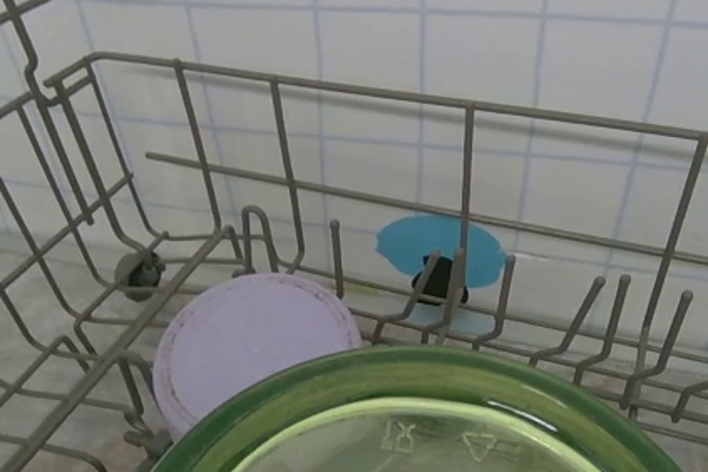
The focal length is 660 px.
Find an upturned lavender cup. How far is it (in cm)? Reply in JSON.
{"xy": [258, 355], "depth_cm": 18.8}
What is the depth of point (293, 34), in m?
0.38
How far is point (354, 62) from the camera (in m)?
0.38
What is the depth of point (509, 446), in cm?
7.2
